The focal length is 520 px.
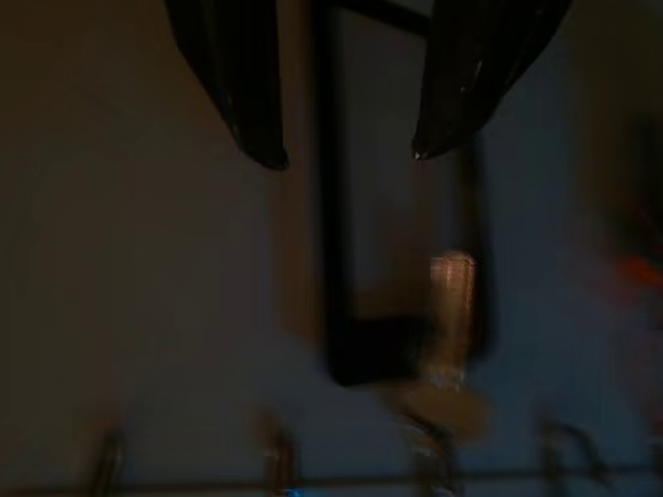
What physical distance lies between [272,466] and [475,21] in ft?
0.368

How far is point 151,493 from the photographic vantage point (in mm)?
123

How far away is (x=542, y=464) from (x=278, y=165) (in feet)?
0.466

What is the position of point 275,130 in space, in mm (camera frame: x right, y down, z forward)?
(-10, -21, 90)

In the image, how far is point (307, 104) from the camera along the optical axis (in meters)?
0.142

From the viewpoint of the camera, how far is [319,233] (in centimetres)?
14.2

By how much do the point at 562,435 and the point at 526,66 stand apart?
0.147 m

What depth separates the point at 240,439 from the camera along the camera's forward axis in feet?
0.433

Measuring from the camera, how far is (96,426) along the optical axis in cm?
12.1

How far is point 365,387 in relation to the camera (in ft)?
0.474

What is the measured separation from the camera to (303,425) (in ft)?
0.450

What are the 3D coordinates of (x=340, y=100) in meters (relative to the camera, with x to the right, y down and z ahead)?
(0.002, -0.042, 0.146)

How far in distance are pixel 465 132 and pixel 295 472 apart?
0.315 feet

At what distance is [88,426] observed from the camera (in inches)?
4.72

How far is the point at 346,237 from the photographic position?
0.476 feet

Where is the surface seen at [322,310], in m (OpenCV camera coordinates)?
(-0.002, 0.017, 0.141)

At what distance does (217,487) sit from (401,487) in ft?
0.166
